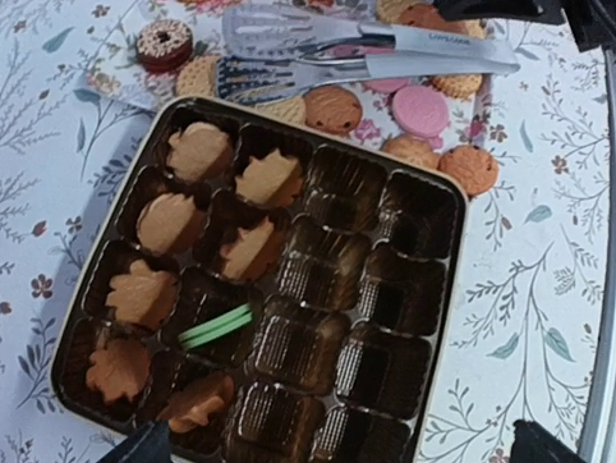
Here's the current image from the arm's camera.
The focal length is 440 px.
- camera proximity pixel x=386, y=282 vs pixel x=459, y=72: pixel x=386, y=282
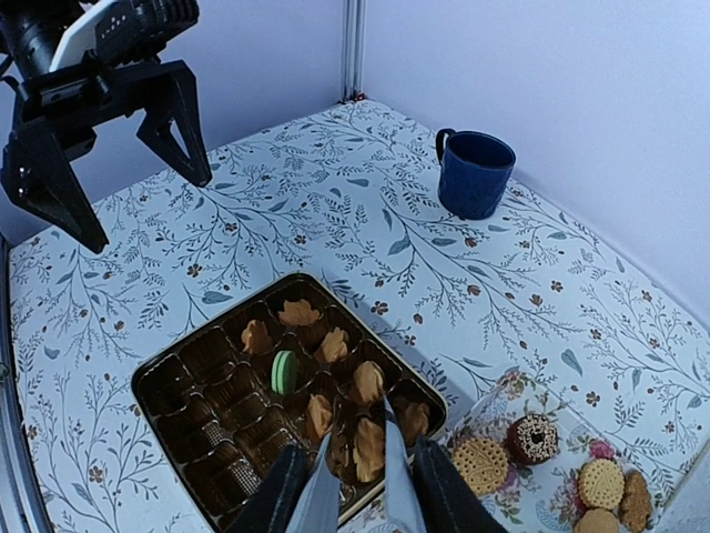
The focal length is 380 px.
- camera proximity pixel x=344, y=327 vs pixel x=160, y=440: pixel x=160, y=440
